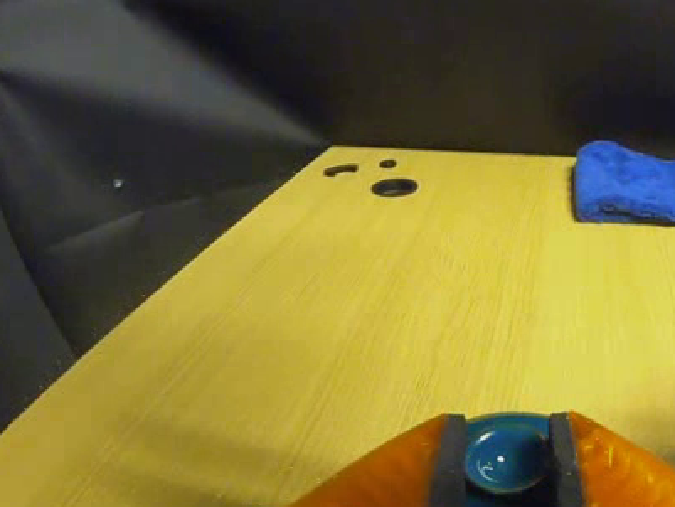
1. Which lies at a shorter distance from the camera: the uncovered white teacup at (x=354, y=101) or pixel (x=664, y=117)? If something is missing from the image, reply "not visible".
not visible
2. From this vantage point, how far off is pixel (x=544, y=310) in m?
0.398
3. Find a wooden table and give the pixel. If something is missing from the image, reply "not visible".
(x=428, y=317)
